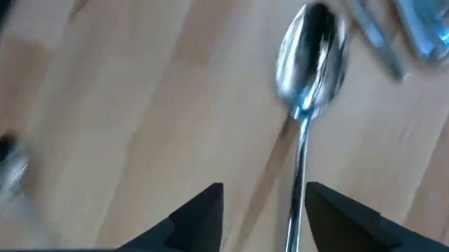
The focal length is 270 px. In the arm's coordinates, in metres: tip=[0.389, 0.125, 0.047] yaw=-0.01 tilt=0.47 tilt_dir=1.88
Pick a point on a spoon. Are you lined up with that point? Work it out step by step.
Spoon: at (311, 69)
Where the gripper would land: (274, 188)
Gap right in the image ≈ 0.022 m
Gap up in the image ≈ 0.070 m
Image right, in the arm's axes = (cos(yaw), sin(yaw)) = (cos(-0.01), sin(-0.01)) = (1.000, -0.010)
Image up, in the arm's axes = (-sin(yaw), cos(yaw)) = (0.010, 1.000)
Move = gap right * image right + gap up * image up = 0.022 * (1.000, -0.010) + 0.070 * (0.010, 1.000) = (0.023, 0.070) m
Target = tip + move = (0.389, 0.125) + (0.023, 0.070) = (0.412, 0.195) m
Length of the move = sqrt(0.023^2 + 0.070^2) = 0.074 m
Lined up (within 0.02 m)? 0.074 >= 0.02, so no
